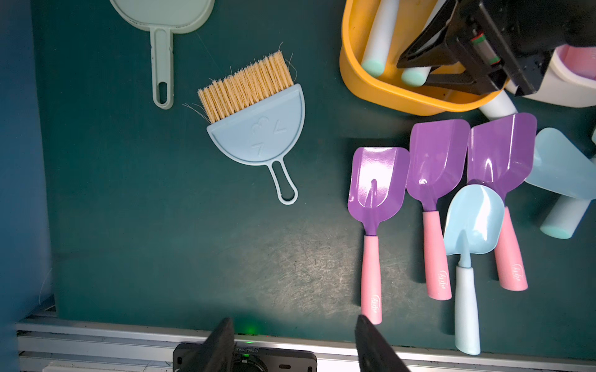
Suppose the gripper picks items starting from the bottom of the frame and working up. Which of the light blue dustpan at pixel (257,135) or the grey-green brush at pixel (161,19) does it pick second? the grey-green brush
Suppose a calibration error shifted a marker from the grey-green brush at pixel (161,19) to the light blue dustpan at pixel (257,135). In which direction is the shift, right or left? right
If your gaze crosses the photo side to side and lands on the light blue dustpan at pixel (257,135) later than the grey-green brush at pixel (161,19), which edge is it heading toward, right or left? right
